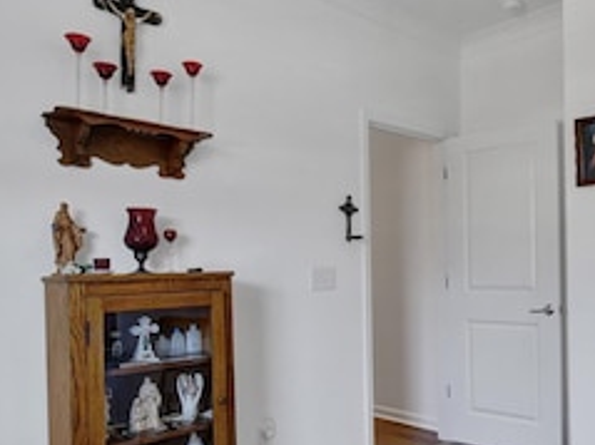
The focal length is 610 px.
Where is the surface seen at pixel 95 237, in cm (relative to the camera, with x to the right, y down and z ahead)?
(-75, 7, 250)

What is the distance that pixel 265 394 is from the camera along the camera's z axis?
2.98m

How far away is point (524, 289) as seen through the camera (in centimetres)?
353

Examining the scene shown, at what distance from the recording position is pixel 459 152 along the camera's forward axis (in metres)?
3.90

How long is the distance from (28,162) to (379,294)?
293cm

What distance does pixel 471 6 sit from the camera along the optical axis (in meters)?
3.63

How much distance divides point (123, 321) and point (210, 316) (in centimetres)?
33

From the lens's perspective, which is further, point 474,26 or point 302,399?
point 474,26

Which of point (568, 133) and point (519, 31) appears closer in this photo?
point (568, 133)

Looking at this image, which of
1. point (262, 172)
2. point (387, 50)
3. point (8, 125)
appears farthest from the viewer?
point (387, 50)

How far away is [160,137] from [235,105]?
465 millimetres

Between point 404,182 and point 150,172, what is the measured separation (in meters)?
2.35

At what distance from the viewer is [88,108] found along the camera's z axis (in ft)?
8.30

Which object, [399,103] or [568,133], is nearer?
[568,133]

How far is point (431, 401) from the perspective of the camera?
4.24 m

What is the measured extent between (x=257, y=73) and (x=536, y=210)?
5.78ft

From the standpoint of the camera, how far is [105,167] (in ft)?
8.35

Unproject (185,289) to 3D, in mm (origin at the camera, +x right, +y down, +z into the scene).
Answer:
(-410, 270, 2431)

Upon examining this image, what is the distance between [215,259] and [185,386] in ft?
1.99

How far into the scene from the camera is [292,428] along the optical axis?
3.05 meters

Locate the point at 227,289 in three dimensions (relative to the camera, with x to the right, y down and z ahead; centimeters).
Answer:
(-26, 28, 254)

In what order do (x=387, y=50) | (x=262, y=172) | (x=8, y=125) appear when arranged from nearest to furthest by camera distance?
(x=8, y=125) < (x=262, y=172) < (x=387, y=50)

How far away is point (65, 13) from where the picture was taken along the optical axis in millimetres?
2505
